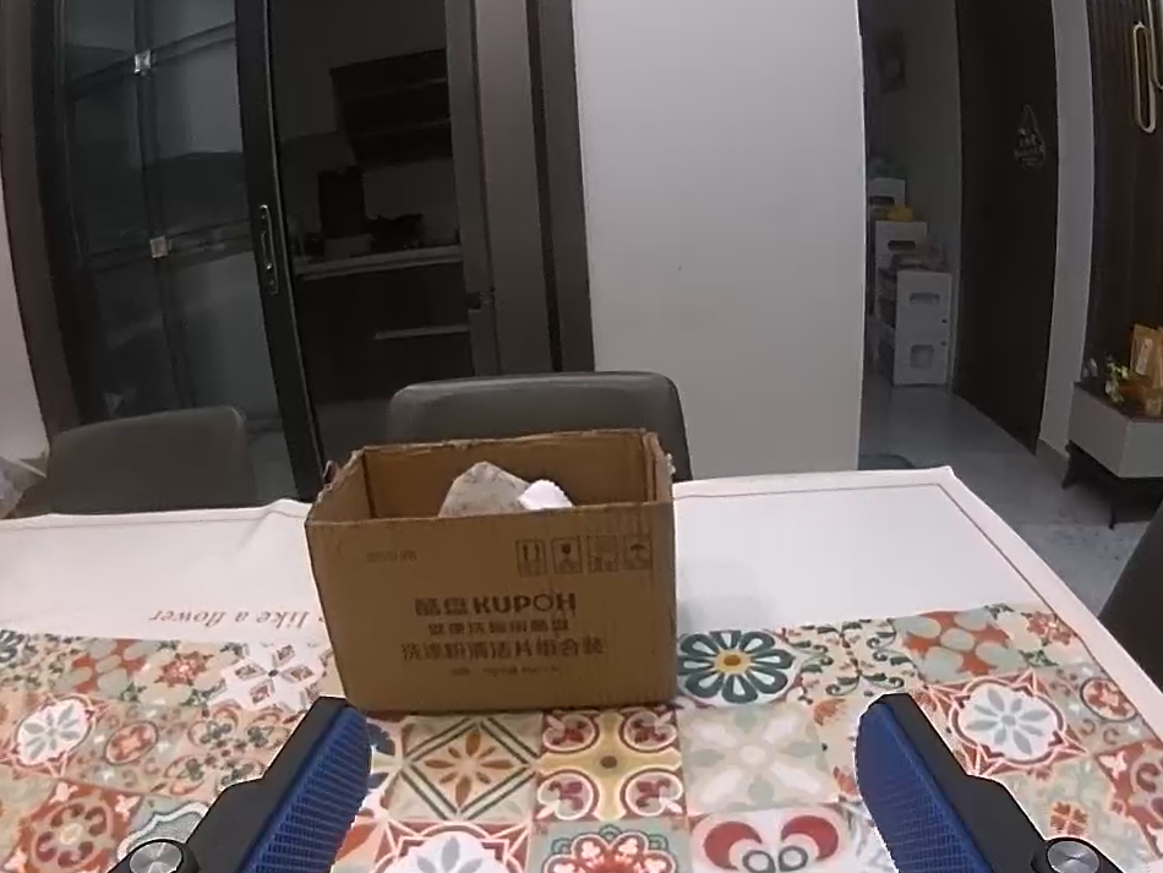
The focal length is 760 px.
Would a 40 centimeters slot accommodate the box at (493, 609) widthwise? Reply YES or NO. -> YES.
